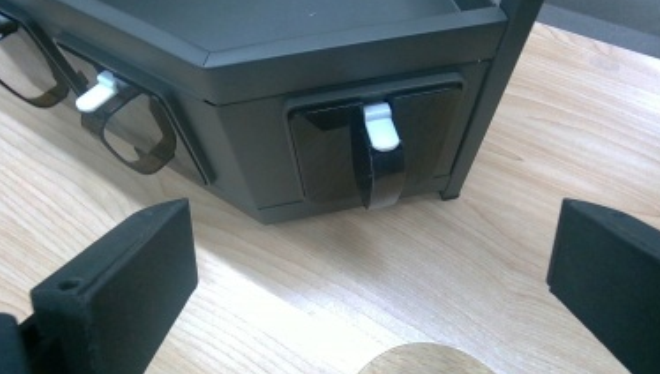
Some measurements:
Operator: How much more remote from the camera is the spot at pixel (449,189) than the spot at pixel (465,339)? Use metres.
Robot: 0.037m
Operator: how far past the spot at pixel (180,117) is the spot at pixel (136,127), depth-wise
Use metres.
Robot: 0.046m
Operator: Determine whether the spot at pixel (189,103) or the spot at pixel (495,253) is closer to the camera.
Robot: The spot at pixel (189,103)
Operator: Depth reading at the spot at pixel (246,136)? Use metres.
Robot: 0.173m
